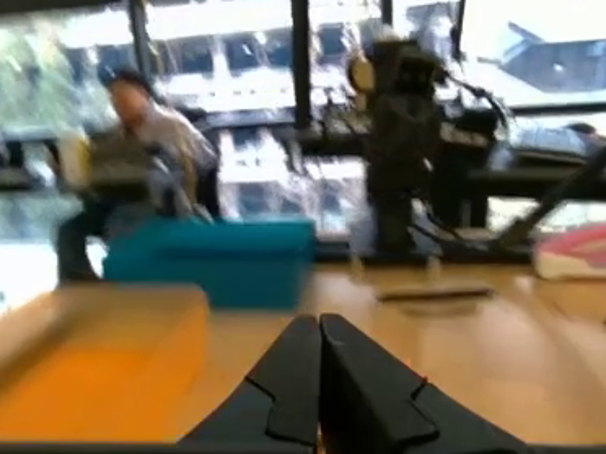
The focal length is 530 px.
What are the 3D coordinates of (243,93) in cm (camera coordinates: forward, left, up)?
(296.2, 33.6, 74.1)

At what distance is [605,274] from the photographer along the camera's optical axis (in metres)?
0.681

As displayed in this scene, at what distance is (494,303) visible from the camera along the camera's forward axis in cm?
61.8

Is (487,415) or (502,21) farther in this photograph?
(502,21)

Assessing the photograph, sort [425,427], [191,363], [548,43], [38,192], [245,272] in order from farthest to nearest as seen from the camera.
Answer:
[548,43] → [38,192] → [245,272] → [191,363] → [425,427]

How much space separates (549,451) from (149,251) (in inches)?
30.93

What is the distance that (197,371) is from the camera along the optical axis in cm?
48.8

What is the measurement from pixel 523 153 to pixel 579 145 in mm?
193

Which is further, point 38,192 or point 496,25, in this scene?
point 496,25

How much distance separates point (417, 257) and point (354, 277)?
100 millimetres

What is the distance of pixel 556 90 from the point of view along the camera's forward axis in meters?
2.866

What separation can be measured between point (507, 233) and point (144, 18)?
267.6 cm

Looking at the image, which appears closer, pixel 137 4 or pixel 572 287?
pixel 572 287

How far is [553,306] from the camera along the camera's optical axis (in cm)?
60.2

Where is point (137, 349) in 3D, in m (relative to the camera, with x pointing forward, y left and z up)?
(0.534, 0.172, -0.127)

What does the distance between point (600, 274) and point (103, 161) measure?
2080 mm

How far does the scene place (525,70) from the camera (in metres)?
2.861

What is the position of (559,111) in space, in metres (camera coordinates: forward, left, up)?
(2.848, -1.332, 0.599)

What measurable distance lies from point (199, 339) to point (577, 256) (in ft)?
1.597

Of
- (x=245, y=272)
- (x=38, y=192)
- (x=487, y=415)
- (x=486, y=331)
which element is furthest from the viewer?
(x=38, y=192)

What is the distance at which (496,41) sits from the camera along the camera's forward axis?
284.7cm

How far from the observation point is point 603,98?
112.33 inches

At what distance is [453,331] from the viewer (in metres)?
0.552
